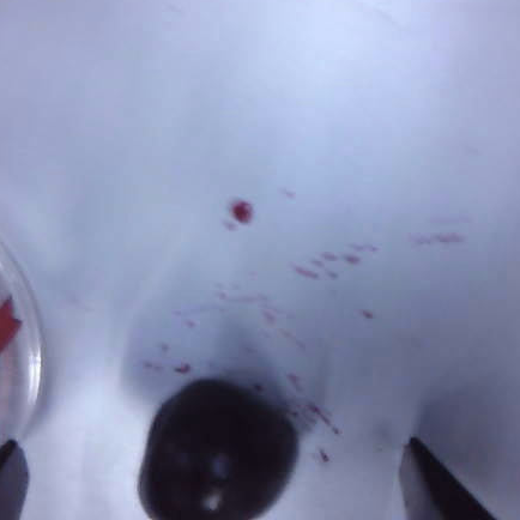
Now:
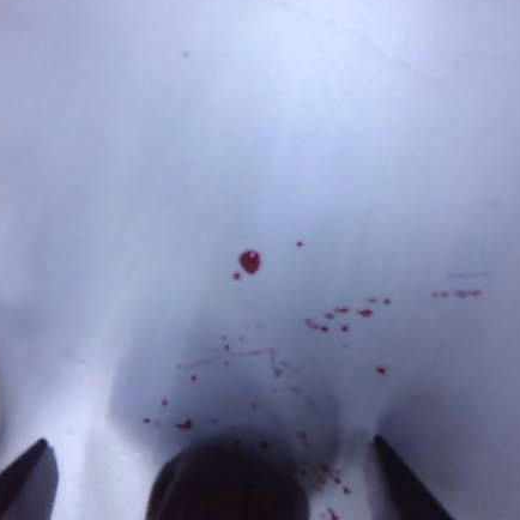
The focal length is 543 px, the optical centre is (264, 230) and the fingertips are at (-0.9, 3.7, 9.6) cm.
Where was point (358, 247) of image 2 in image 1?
[345, 197]
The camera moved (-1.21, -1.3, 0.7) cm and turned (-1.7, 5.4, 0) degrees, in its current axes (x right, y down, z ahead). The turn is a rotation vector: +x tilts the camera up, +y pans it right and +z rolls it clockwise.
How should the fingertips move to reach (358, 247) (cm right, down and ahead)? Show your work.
In image 1: (345, 197)
Lens distortion: small
With the camera's turn undone = (345, 197) rotated by (1.7, -5.4, 0) degrees = (293, 181)
Shift in y = 181 − 247 = -66 px
Pixels from centre = 181 − 230 = -49 px
Depth = (focal length × move down − pixels from centre × move ahead) / shift = (543 × (-1.3) − (-49) × 0.7) / (-66) = (-705.9 − (-34.3)) / (-66) = -671.6 / (-66) = 10.2 cm
Right of the camera = (x − centre x) × depth / focal length = (358 − 264) × 10.2 / 543 = 1.8 cm
Down from the camera = (y − centre y) × depth / focal length = (247 − 230) × 10.2 / 543 = 0.3 cm
From the fingertips = (right, down, depth) − fingertips = (1.8, 0.3, 10.2) − (-0.9, 3.7, 9.6) = (2.7, -3.4, 0.6) cm
If I closed now, would that point be between the fingertips? no
